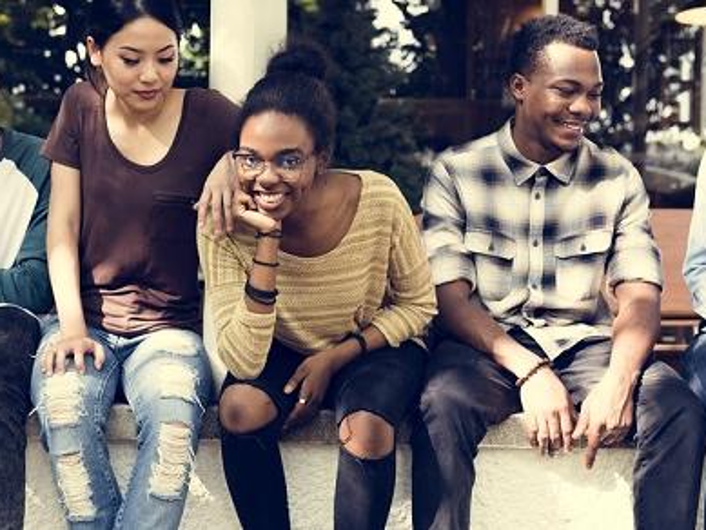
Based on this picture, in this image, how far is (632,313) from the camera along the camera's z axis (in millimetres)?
3734

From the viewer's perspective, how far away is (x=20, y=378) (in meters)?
3.57

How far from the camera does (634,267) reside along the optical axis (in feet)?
12.5

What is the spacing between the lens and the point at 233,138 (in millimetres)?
3779

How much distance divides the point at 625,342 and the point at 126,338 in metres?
1.17

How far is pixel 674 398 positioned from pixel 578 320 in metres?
0.43

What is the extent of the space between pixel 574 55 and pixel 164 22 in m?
0.99

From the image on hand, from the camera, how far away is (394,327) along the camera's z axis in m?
3.66

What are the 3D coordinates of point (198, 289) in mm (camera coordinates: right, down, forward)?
(-385, 61, 3910)

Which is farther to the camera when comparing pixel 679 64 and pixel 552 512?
pixel 679 64

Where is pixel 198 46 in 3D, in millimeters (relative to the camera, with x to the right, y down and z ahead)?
(-771, -1094, 7823)

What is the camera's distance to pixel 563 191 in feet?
12.8

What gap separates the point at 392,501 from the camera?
12.2 feet

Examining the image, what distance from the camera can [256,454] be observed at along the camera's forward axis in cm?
354

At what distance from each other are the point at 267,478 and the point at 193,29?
15.4ft

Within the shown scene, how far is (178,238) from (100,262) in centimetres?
20

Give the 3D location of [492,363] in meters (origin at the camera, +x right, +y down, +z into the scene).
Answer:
(0.33, 0.23, 3.71)

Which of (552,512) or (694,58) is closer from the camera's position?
(552,512)

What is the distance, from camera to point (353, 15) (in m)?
7.42

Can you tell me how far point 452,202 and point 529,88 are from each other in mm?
337

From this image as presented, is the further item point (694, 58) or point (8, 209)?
point (694, 58)
